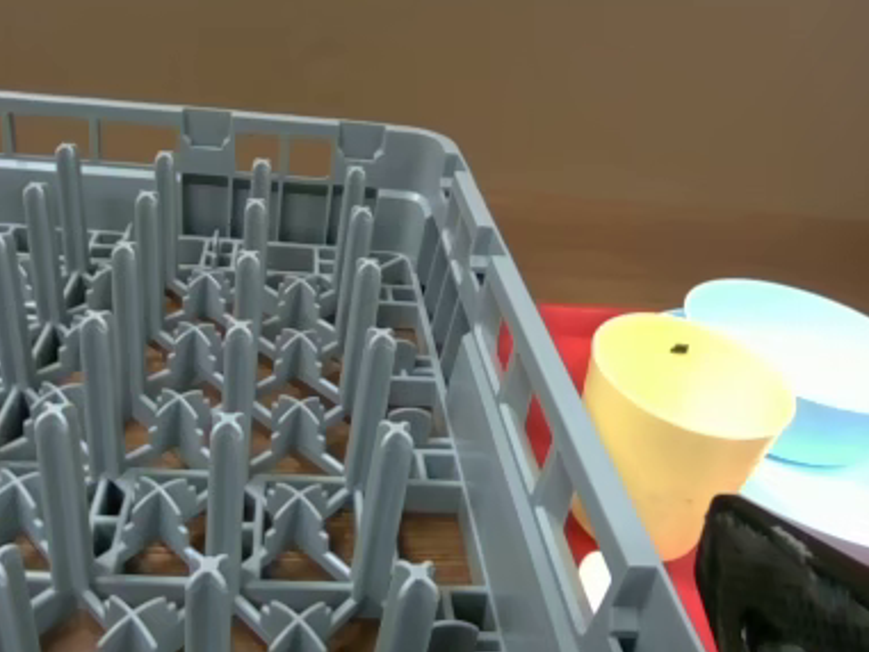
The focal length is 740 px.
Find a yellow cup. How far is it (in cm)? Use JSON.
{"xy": [687, 397], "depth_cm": 31.3}
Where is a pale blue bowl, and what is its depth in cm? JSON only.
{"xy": [858, 375], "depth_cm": 38.9}
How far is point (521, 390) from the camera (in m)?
0.274
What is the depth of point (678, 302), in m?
0.499
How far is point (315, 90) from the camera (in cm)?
58.0
